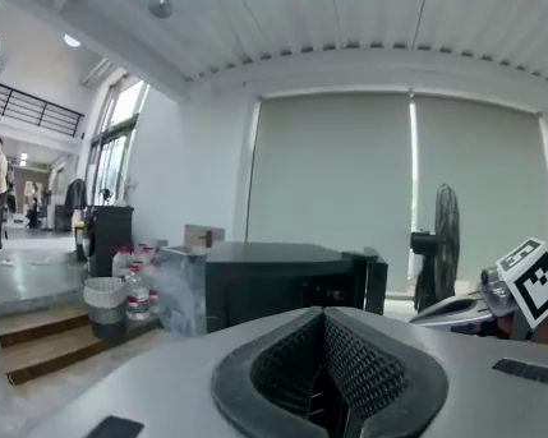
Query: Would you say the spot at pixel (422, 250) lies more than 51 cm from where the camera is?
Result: yes
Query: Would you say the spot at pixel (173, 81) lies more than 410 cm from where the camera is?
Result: no
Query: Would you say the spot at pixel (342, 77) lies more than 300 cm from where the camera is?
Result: no
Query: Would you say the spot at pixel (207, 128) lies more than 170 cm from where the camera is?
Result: yes
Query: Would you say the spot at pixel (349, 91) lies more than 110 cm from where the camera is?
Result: yes
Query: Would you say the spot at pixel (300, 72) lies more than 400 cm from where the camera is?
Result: no
